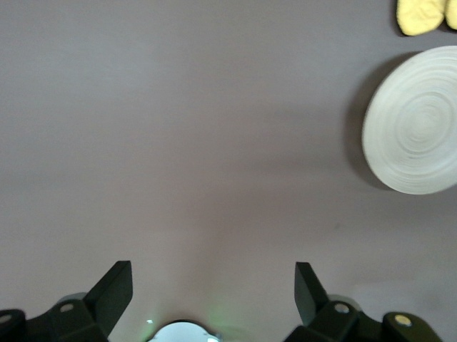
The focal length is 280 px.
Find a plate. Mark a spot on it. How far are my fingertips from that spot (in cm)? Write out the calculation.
Where the fingertips would meet: pixel (213, 278), depth: about 16.4 cm
Plate: pixel (410, 124), depth: about 57.9 cm
Ahead = object depth - fingertip depth = 57.9 - 16.4 = 41.5 cm
Right of the fingertips: about 38.9 cm
Down from the fingertips: about -16.7 cm
Distance = sqrt(ahead^2 + right^2 + down^2) = sqrt(41.5^2 + 38.9^2 + (-16.7)^2) = 59.3 cm
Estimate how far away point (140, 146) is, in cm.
55.4
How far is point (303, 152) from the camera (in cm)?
59.3
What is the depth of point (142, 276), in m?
0.648
